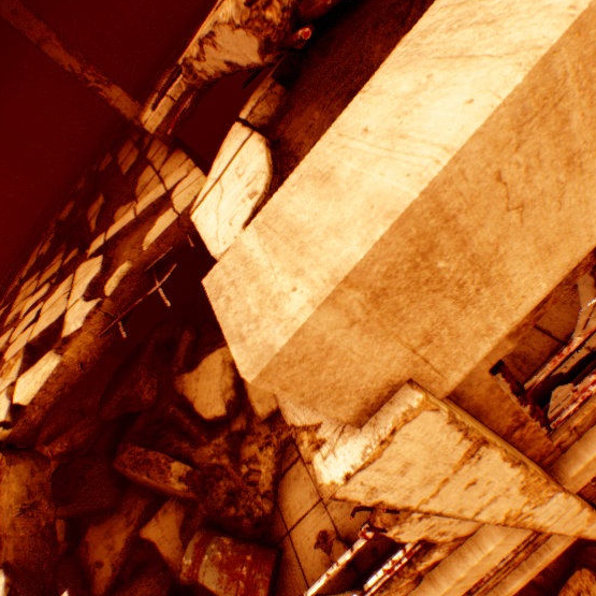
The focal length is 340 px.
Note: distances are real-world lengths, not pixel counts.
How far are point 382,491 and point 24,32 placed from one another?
7.61 metres

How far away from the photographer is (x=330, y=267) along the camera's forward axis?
26.6 inches

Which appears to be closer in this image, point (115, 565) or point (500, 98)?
point (500, 98)

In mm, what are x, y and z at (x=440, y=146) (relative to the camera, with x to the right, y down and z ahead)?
(264, -280, 630)

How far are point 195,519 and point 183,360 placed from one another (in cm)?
220

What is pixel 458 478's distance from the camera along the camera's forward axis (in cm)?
129

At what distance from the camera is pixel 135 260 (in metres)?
3.97

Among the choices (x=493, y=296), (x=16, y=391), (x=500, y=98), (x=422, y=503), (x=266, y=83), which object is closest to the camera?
(x=500, y=98)

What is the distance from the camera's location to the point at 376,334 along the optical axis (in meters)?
0.79

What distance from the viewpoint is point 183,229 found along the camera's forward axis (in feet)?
13.5

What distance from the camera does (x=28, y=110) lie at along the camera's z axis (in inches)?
449

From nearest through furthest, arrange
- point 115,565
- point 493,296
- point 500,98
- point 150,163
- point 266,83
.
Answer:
point 500,98 → point 493,296 → point 266,83 → point 115,565 → point 150,163

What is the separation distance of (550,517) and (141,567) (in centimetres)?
477

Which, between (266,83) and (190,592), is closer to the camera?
(266,83)

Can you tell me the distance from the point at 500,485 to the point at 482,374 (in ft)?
2.03

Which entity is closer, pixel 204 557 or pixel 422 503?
pixel 422 503

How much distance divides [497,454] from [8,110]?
15677 mm

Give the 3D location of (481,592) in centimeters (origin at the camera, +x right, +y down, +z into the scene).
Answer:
(240, 384, 450)

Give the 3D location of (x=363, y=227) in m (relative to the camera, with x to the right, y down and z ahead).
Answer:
(0.13, -0.14, 0.67)

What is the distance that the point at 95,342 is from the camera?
360 centimetres

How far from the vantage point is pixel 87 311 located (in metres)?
3.60

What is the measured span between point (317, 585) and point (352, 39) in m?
3.02

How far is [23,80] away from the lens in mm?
10997
